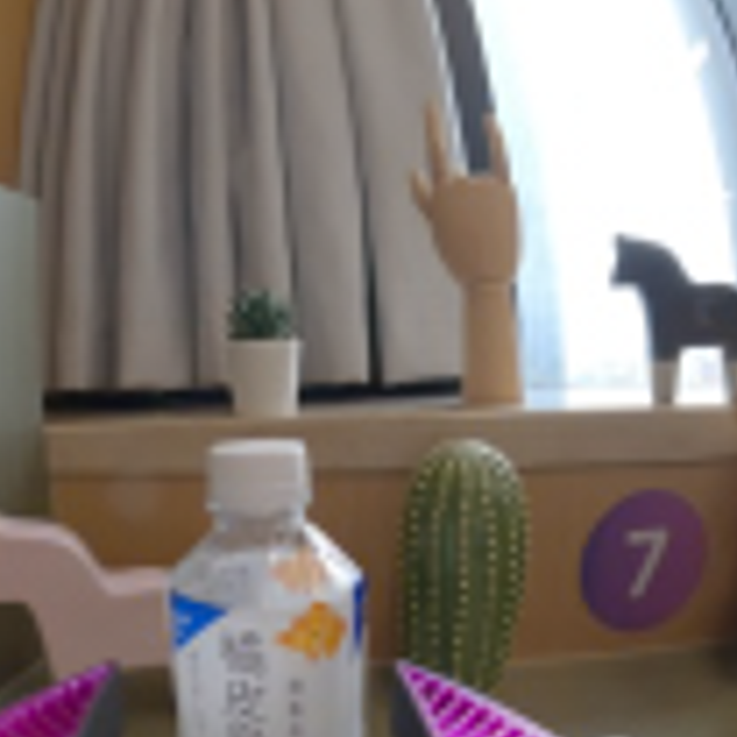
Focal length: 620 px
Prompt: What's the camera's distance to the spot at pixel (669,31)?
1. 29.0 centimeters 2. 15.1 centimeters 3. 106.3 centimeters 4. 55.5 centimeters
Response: 3

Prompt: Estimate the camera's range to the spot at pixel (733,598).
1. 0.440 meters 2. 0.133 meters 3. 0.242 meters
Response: 1

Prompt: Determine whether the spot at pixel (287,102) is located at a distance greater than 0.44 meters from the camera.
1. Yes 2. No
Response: 1

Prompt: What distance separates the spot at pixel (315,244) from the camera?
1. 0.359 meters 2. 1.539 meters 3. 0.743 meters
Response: 3

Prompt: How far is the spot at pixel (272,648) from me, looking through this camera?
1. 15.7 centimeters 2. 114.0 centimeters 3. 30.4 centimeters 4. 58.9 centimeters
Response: 1

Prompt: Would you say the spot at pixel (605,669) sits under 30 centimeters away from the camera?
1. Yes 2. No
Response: 2

